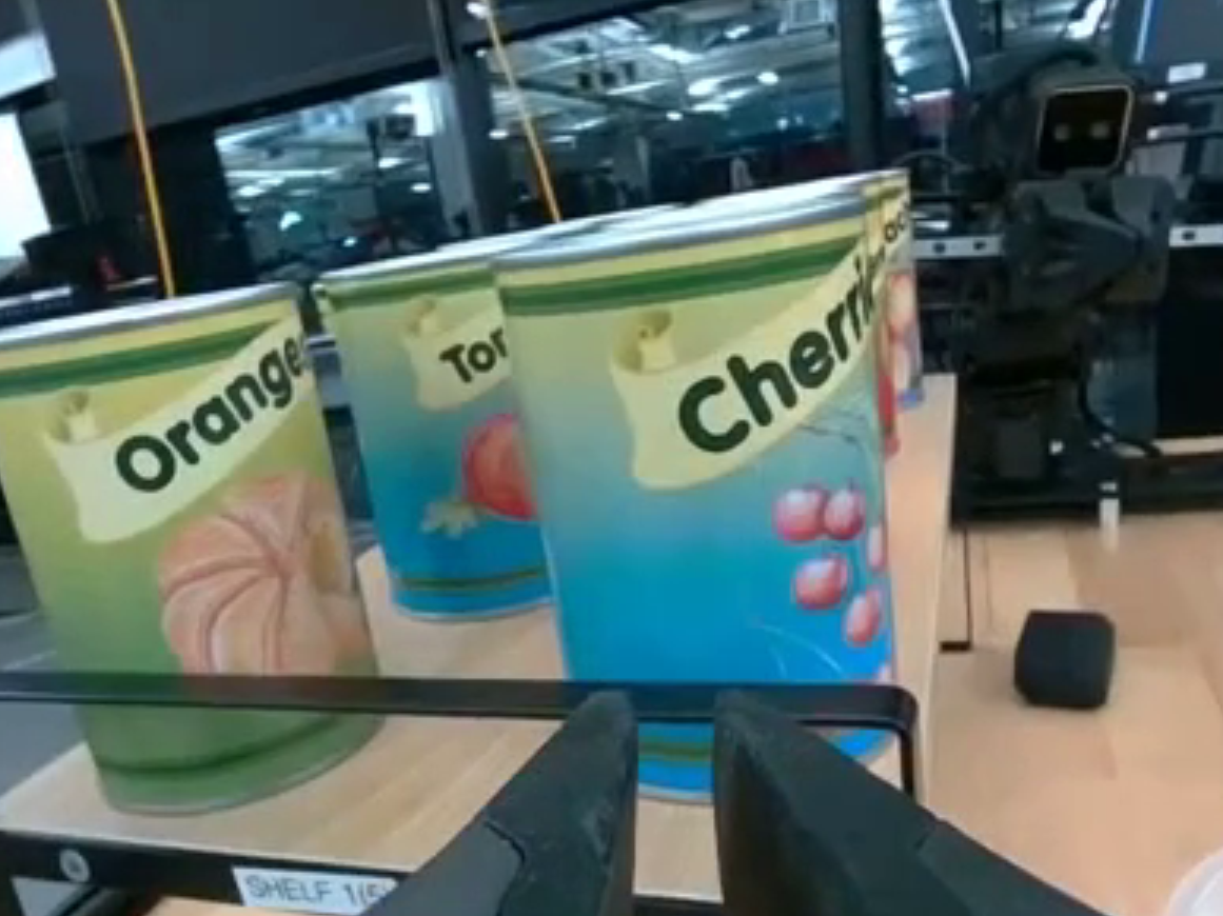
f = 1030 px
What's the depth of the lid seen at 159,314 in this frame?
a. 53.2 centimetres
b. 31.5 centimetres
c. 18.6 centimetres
c
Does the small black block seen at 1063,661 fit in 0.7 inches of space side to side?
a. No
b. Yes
a
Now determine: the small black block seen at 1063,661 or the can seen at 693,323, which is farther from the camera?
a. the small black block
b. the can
a
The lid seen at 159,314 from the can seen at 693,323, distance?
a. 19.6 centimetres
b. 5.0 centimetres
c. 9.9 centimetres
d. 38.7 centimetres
c
